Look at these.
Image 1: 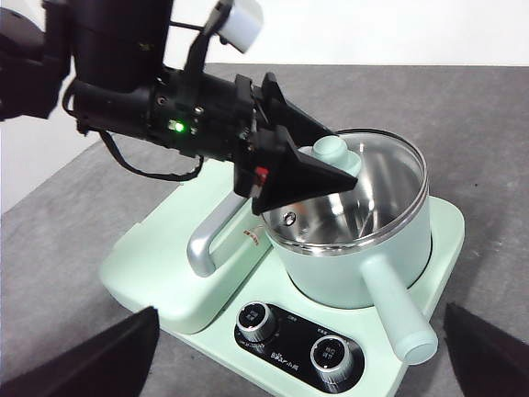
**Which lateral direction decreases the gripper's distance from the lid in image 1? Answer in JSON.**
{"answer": "right"}

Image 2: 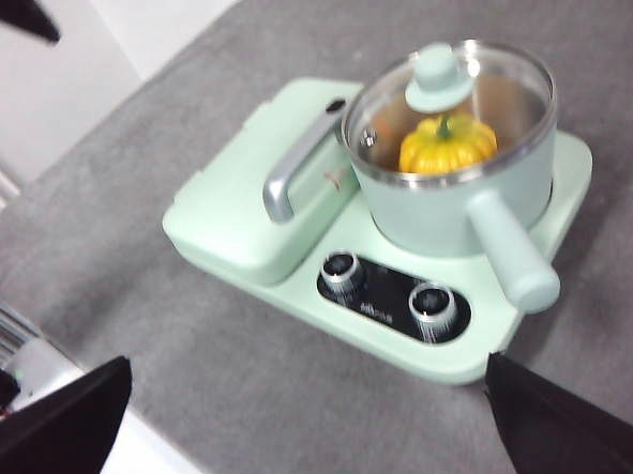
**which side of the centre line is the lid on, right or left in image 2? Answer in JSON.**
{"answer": "right"}

